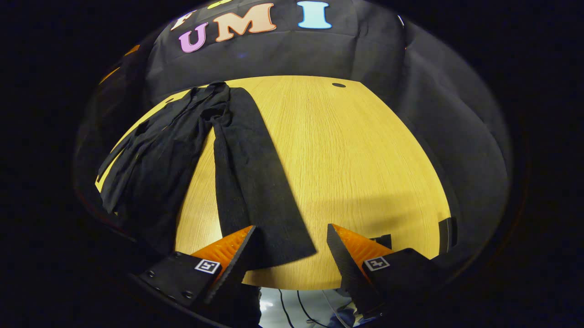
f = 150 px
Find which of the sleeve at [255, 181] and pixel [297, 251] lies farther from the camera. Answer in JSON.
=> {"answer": "sleeve at [255, 181]"}
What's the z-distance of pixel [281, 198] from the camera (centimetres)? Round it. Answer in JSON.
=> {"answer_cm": 20}
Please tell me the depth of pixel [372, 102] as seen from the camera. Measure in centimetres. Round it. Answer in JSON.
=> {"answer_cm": 40}
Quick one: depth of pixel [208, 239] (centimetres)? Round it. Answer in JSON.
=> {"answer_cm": 16}
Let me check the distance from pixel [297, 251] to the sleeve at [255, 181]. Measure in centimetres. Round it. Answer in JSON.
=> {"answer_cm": 12}
